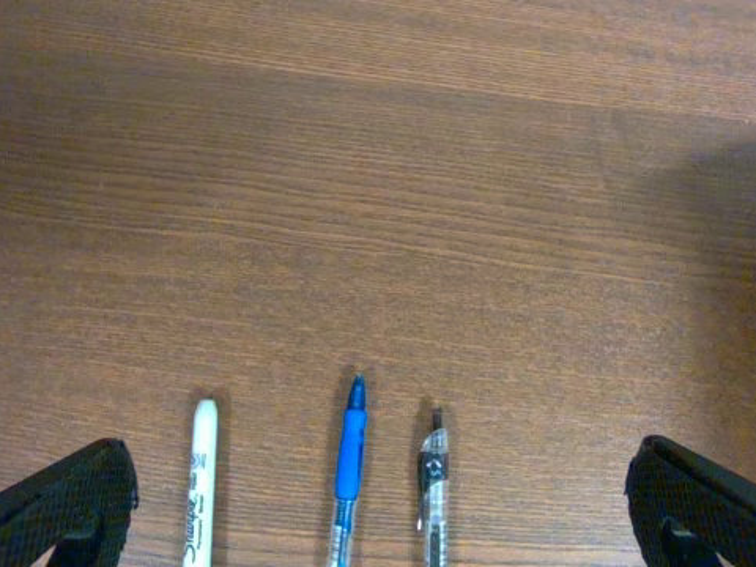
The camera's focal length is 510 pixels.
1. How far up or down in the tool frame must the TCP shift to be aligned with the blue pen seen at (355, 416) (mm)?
Down by 92 mm.
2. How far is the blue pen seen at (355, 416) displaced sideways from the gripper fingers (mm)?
Left by 16 mm.
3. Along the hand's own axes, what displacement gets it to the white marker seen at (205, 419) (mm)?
Left by 88 mm, down by 94 mm, forward by 120 mm.
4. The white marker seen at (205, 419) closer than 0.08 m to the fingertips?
No.
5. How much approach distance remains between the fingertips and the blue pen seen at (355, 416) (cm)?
12.2 cm.
